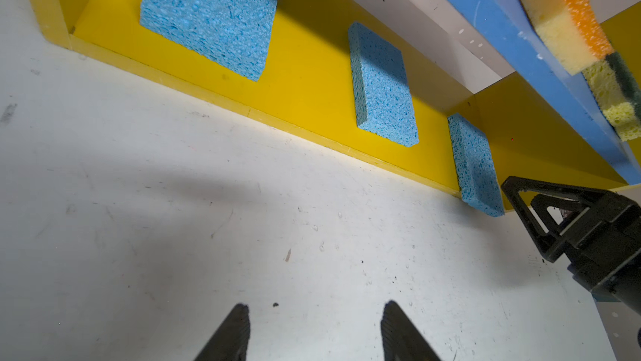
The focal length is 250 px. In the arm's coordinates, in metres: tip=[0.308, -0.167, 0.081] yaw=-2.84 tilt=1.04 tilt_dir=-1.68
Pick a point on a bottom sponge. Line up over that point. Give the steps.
Bottom sponge: pixel (608, 77)
Spot straight below the gripper: (247, 306)
Error right in the image ≈ 0.258 m
Error up in the image ≈ 0.173 m
Image right, in the arm's axes = (cos(yaw), sin(yaw)) = (cos(-2.84), sin(-2.84)) = (-0.955, -0.297)
Image up, in the arm's axes = (-sin(yaw), cos(yaw)) = (0.297, -0.955)
Move = error right × image right + error up × image up = 0.258 × (-0.955, -0.297) + 0.173 × (0.297, -0.955) = (-0.195, -0.242) m
New position = tip + move = (0.308, -0.167) + (-0.195, -0.242) = (0.113, -0.409) m
Length of the move = √((-0.195)² + (-0.242)²) = 0.311 m
Lined up to begin with (within 0.02 m)? 0.311 ≥ 0.02, so no
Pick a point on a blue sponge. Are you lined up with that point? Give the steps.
Blue sponge: pixel (208, 5)
Spot straight below the gripper: (247, 306)
Error right in the image ≈ -0.059 m
Error up in the image ≈ 0.168 m
Image right, in the arm's axes = (cos(yaw), sin(yaw)) = (cos(-2.84), sin(-2.84)) = (-0.955, -0.297)
Image up, in the arm's axes = (-sin(yaw), cos(yaw)) = (0.297, -0.955)
Move = error right × image right + error up × image up = -0.059 × (-0.955, -0.297) + 0.168 × (0.297, -0.955) = (0.106, -0.143) m
New position = tip + move = (0.308, -0.167) + (0.106, -0.143) = (0.414, -0.310) m
Length of the move = √(0.106² + (-0.143)²) = 0.178 m
Lined up (within 0.02 m)? 0.178 ≥ 0.02, so no
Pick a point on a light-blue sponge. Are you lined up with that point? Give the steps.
Light-blue sponge: pixel (478, 186)
Spot straight below the gripper: (247, 306)
Error right in the image ≈ 0.269 m
Error up in the image ≈ 0.120 m
Image right, in the arm's axes = (cos(yaw), sin(yaw)) = (cos(-2.84), sin(-2.84)) = (-0.955, -0.297)
Image up, in the arm's axes = (-sin(yaw), cos(yaw)) = (0.297, -0.955)
Move = error right × image right + error up × image up = 0.269 × (-0.955, -0.297) + 0.120 × (0.297, -0.955) = (-0.221, -0.194) m
New position = tip + move = (0.308, -0.167) + (-0.221, -0.194) = (0.087, -0.361) m
Length of the move = √((-0.221)² + (-0.194)²) = 0.294 m
Lined up (within 0.02 m)? 0.294 ≥ 0.02, so no
